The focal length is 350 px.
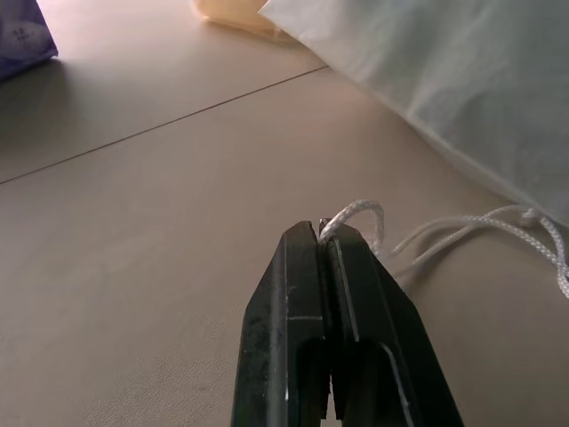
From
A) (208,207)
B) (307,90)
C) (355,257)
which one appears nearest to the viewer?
(355,257)

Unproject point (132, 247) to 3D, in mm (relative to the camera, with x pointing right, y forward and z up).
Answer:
(-56, 131, -12)

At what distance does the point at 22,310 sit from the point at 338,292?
0.10m

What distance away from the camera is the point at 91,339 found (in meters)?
0.10

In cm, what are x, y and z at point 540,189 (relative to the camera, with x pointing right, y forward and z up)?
(11.0, 14.9, 1.1)

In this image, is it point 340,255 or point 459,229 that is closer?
point 340,255

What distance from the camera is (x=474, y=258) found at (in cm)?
12.9

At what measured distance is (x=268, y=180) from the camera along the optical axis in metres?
0.16

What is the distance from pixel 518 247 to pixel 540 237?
12 mm

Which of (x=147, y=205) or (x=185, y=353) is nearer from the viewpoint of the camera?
(x=185, y=353)

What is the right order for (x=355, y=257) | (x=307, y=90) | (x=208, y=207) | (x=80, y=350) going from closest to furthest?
(x=355, y=257)
(x=80, y=350)
(x=208, y=207)
(x=307, y=90)

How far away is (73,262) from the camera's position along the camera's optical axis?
0.12 meters

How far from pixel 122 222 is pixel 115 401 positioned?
69 mm

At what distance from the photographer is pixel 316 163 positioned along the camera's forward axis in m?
0.17

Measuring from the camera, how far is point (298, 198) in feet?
0.49

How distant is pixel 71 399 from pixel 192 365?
3.2 cm

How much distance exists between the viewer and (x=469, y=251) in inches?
5.15

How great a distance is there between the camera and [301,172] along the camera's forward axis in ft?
0.53

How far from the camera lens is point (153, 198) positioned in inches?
5.90

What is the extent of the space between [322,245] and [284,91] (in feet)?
0.52

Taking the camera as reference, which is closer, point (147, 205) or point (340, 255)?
point (340, 255)

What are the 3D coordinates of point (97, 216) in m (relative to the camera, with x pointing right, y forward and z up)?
(-0.076, 0.142, 0.000)

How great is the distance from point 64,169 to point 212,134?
72 millimetres
